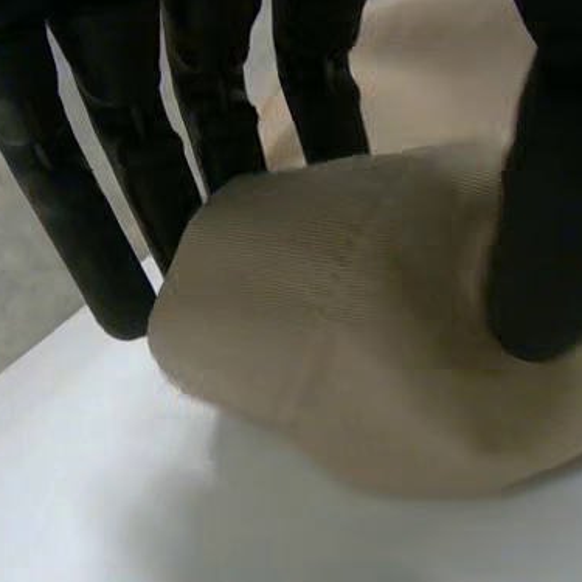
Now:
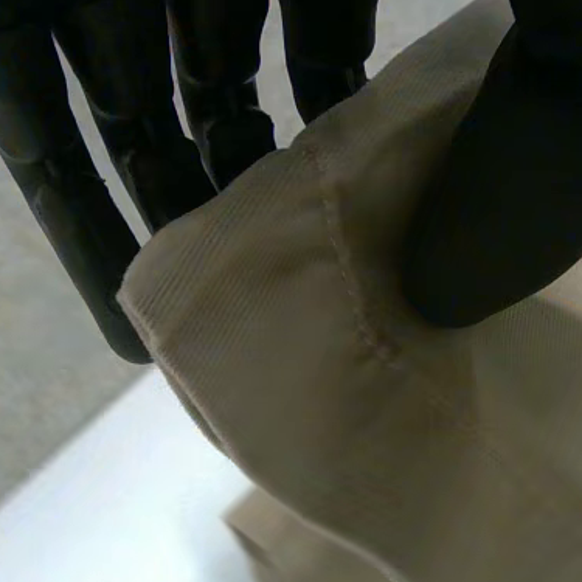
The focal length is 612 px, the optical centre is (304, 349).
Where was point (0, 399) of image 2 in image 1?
out of view
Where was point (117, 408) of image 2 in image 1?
out of view
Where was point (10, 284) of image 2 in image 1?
out of view
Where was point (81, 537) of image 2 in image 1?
out of view
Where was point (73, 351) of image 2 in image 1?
out of view
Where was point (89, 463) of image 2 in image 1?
out of view
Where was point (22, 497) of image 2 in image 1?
out of view
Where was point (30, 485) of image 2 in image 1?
out of view
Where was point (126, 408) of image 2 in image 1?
out of view
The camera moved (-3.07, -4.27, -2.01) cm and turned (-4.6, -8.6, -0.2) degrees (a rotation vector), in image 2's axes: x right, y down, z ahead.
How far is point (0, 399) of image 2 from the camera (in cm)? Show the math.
In image 1: out of view, so can't triangulate
Depth by eye ≈ 48.9 cm
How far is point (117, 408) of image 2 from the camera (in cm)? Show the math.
In image 1: out of view, so can't triangulate
Depth by eye ≈ 51.2 cm
